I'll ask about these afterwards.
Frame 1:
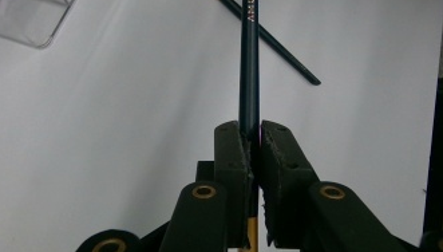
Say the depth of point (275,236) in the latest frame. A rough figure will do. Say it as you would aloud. eight centimetres
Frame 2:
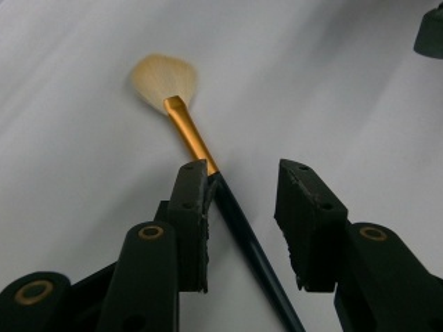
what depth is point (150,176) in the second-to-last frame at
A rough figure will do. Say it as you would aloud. twenty centimetres
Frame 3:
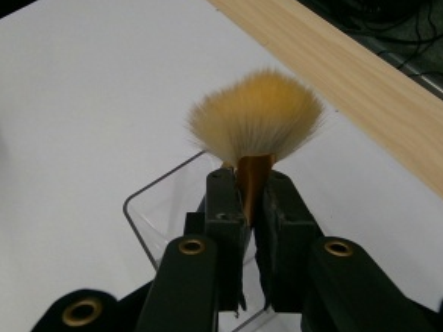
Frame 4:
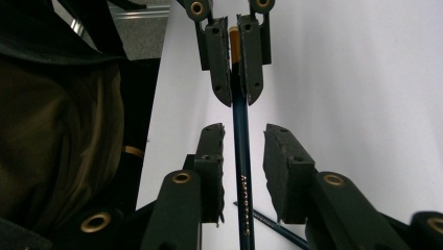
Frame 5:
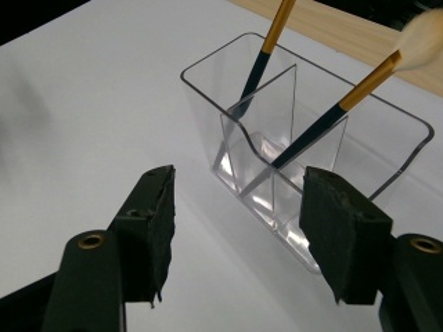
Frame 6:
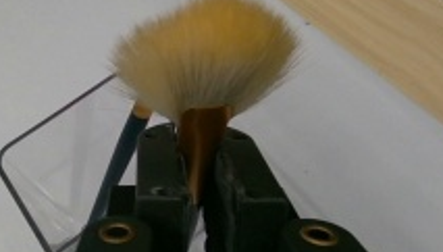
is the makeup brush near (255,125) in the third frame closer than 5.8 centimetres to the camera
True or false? false
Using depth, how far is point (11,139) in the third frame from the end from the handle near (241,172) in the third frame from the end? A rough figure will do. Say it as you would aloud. twenty-eight centimetres
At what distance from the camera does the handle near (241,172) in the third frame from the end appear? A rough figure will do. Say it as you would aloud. eleven centimetres
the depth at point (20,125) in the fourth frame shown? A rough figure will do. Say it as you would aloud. twenty-six centimetres
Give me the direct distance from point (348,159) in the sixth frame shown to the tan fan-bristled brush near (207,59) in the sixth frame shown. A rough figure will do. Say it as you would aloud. nineteen centimetres
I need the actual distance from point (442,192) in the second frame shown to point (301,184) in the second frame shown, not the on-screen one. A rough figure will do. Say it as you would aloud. ten centimetres
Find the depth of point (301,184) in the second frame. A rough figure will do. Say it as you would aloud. eight centimetres
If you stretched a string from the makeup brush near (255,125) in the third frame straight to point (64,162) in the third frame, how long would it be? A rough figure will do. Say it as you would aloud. twenty-nine centimetres
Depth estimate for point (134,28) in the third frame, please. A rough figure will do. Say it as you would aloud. forty-one centimetres
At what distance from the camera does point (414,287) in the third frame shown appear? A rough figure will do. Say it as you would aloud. twenty-three centimetres
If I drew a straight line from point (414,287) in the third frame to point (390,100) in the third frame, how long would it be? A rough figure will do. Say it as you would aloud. nineteen centimetres
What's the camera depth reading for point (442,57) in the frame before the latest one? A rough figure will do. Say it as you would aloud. thirty-four centimetres
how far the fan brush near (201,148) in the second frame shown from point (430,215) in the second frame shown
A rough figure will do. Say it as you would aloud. eleven centimetres
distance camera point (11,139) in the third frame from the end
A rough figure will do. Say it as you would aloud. twenty-five centimetres
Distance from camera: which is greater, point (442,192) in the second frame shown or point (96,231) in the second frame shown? point (442,192) in the second frame shown
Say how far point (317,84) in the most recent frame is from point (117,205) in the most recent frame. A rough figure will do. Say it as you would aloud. twenty-two centimetres
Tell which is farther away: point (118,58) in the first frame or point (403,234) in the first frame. point (118,58) in the first frame
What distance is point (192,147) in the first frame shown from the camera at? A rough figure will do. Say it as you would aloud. twenty-one centimetres
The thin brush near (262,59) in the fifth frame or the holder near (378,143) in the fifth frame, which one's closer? the holder
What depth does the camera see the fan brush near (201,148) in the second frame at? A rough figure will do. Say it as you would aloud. twelve centimetres
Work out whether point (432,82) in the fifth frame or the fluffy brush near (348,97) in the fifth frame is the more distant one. point (432,82) in the fifth frame
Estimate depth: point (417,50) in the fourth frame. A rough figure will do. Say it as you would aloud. twenty-four centimetres
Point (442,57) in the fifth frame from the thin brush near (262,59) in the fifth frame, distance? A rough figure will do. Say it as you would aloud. twenty-seven centimetres
